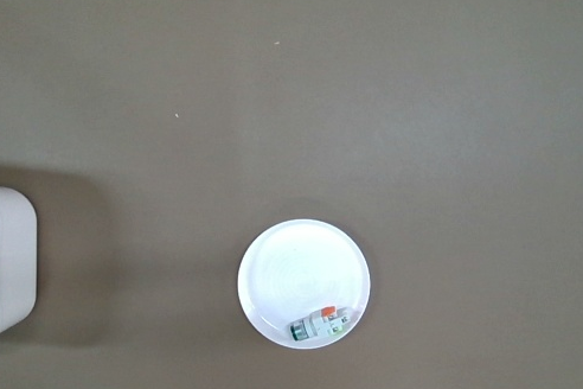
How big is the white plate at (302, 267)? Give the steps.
Physical size ~ 18.3 cm
Opposite edges: (238, 284), (369, 284)
Size in the image = 369 - 238 = 131 px
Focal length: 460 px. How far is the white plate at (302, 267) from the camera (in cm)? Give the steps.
Distance = focal length * physical size / size in the image = 460 * 18.3 / 131 = 64.3 cm
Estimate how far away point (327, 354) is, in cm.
67.1
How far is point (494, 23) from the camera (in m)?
0.602
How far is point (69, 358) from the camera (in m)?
0.681
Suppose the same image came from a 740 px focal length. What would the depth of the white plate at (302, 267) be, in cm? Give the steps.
Distance = focal length * physical size / size in the image = 740 * 18.3 / 131 = 103.4 cm
